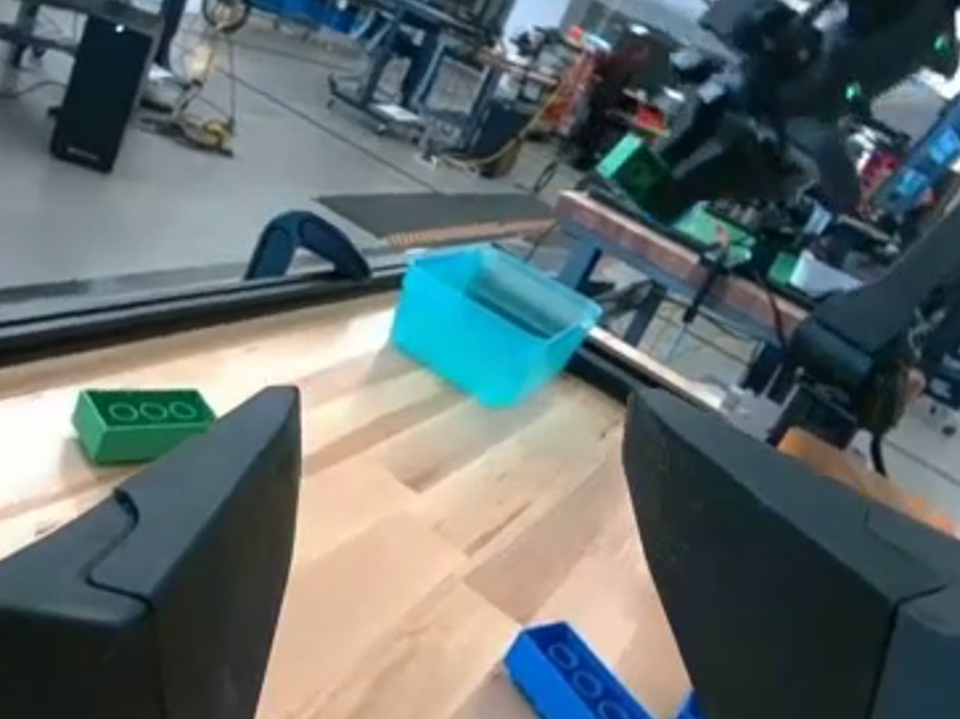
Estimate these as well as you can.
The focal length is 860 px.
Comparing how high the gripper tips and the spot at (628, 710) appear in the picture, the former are higher.
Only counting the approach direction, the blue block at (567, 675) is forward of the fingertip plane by 19.4 centimetres.
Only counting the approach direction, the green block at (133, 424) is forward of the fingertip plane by 25.9 centimetres.
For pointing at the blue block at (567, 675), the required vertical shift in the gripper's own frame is down.
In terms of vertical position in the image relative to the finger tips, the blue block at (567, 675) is further down.
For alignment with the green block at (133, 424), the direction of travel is left.
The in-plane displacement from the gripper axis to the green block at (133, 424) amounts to 13.6 centimetres to the left and 14.5 centimetres down.
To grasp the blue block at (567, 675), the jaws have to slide right.
